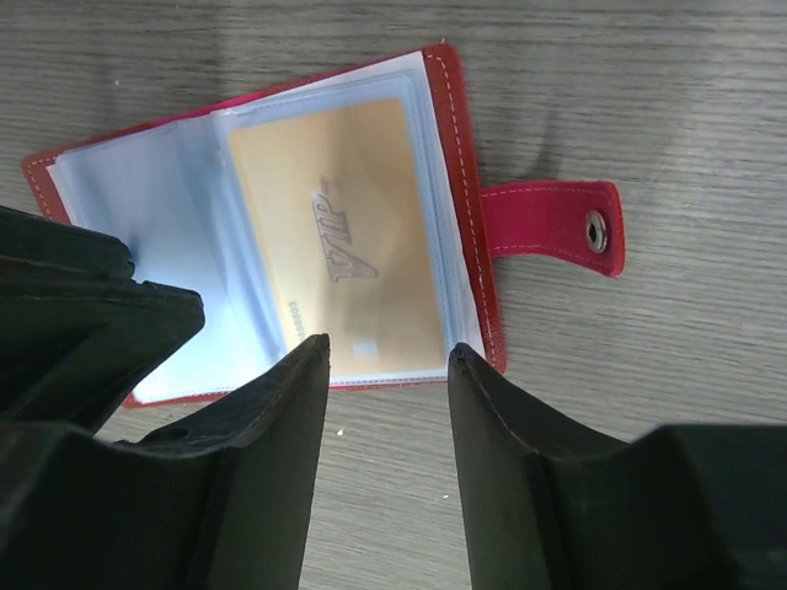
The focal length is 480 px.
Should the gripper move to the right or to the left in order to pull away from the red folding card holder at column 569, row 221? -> Left
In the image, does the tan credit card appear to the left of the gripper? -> Yes
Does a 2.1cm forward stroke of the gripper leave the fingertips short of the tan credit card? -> Yes
